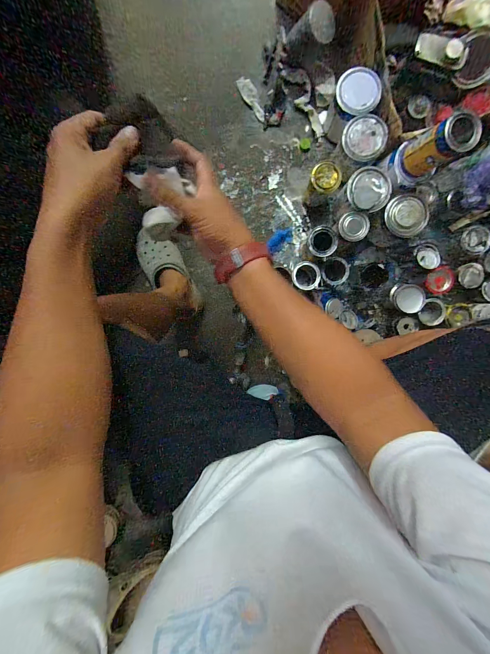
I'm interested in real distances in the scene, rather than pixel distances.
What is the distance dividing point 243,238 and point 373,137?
571 millimetres

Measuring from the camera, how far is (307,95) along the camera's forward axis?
29.46 inches

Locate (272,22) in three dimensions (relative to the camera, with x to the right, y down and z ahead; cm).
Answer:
(7.7, -85.4, 75.6)

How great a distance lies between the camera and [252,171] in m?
0.796

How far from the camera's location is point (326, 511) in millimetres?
265

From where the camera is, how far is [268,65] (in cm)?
74.7

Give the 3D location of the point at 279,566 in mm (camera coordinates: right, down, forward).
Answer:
(29, 205, 230)

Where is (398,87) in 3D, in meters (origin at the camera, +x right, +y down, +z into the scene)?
(0.382, -0.594, 0.668)

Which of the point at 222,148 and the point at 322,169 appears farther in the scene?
the point at 222,148

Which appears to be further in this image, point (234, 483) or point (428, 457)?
point (234, 483)

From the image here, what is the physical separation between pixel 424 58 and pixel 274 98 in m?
0.360

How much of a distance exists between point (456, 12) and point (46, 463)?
1179 mm

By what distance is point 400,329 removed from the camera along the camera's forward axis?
78.9 centimetres

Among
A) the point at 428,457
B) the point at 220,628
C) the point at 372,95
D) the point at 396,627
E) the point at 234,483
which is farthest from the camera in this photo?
the point at 372,95

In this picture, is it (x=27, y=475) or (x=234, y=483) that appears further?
(x=234, y=483)

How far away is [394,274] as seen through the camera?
2.728 ft

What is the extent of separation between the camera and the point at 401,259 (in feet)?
2.648

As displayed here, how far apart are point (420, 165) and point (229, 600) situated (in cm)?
82.9

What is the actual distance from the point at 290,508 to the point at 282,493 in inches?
0.77

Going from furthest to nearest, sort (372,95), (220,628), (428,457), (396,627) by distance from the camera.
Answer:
(372,95), (428,457), (220,628), (396,627)

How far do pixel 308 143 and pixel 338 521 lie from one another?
2.958 ft

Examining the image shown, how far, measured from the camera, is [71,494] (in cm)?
26.2

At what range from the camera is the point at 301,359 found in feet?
1.000
